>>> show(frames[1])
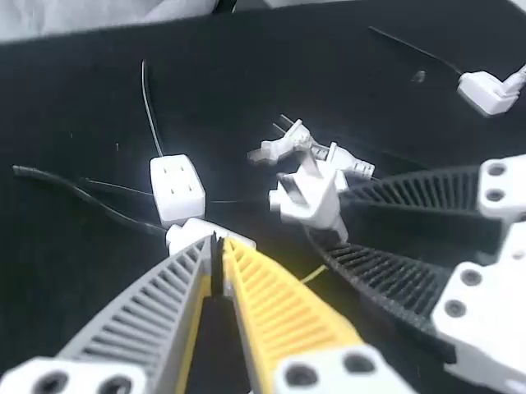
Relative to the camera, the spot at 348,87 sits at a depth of 42.4 cm.
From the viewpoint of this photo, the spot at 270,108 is 38.1 cm away.
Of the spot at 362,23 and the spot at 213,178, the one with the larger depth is the spot at 362,23.
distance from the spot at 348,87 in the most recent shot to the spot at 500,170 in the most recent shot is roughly 32.7 cm
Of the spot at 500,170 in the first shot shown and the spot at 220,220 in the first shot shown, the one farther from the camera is the spot at 220,220 in the first shot shown.
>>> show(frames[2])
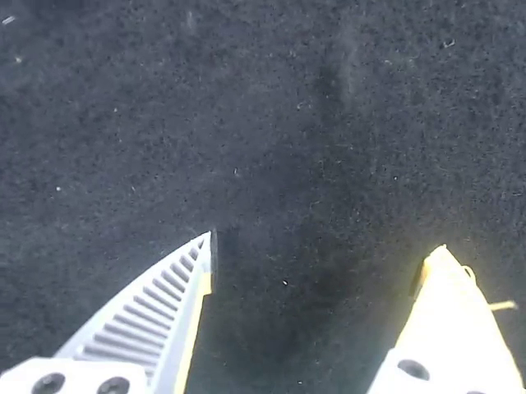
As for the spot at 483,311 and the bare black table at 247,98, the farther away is the bare black table at 247,98.
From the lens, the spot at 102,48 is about 11.4 cm away.
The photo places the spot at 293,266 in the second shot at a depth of 14.4 cm.
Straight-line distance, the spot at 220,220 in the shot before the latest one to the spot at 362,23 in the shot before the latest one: 41.7 cm.
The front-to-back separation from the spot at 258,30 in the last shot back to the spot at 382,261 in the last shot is 3.0 cm.
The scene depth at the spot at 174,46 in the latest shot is 11.8 cm.
